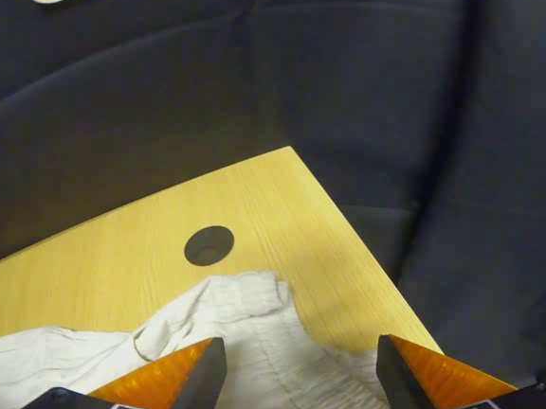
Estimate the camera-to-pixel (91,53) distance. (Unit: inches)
7.9 inches

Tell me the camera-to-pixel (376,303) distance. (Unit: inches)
7.3 inches

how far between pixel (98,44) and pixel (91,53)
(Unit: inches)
0.5 inches

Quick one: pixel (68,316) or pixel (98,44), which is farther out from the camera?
pixel (68,316)

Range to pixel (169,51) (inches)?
9.1 inches

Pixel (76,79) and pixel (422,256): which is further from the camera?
pixel (422,256)

